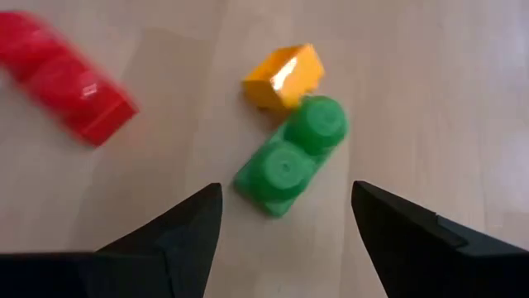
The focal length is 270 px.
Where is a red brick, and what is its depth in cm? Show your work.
Pixel: (66, 83)
Edges: (35, 98), (77, 52)
Apparent size = √((77 − 35)² + (98 − 52)²) = 62 px
Physical size ≈ 2.7 cm
Distance = focal length × physical size ÷ apparent size = 270 × 2.7 ÷ 62 = 11.8 cm
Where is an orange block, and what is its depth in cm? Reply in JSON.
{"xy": [283, 76], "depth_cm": 13.5}
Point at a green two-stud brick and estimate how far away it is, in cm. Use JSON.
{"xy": [288, 156], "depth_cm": 12.0}
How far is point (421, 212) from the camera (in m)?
0.07
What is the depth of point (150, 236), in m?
0.06
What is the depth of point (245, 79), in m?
0.15
